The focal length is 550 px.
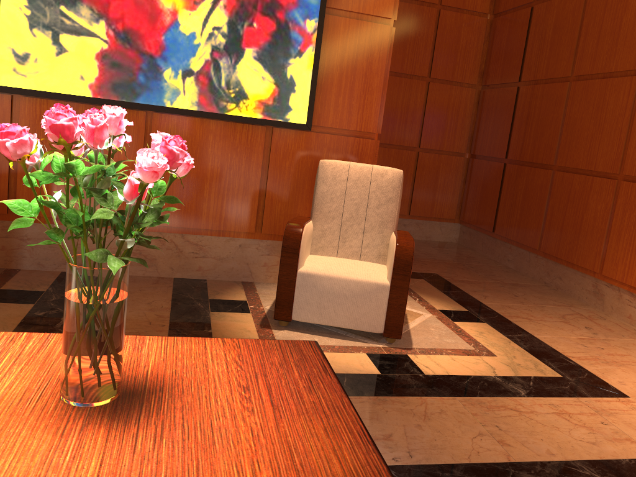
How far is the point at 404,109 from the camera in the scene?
628cm

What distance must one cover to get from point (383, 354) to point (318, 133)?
1652 mm

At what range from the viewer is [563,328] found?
12.5ft

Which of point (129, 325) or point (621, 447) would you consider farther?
point (129, 325)

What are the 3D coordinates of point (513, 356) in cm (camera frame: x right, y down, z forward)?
(113, 80, 317)

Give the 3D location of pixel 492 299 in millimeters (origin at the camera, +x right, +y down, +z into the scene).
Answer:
(1371, 655, 4331)

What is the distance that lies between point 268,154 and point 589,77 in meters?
2.91

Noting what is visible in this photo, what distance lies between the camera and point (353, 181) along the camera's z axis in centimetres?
345

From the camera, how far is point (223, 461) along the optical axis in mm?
976

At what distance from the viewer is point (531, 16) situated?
5.65 metres

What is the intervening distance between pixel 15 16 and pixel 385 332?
9.39 feet

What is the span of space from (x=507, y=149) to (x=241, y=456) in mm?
5441

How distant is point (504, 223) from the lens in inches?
226

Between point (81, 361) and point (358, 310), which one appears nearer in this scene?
point (81, 361)

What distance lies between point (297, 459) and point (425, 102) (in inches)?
227

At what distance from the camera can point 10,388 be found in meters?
1.13

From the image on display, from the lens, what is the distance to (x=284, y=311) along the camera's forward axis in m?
3.13

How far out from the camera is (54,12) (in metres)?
3.33

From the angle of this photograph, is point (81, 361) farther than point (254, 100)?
No

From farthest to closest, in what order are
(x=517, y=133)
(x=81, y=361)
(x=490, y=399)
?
(x=517, y=133)
(x=490, y=399)
(x=81, y=361)

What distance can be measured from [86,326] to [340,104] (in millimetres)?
3051

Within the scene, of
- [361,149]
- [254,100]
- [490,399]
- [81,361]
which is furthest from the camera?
[361,149]

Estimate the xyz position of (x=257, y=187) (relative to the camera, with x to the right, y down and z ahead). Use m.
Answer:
(-0.42, -0.20, 3.85)
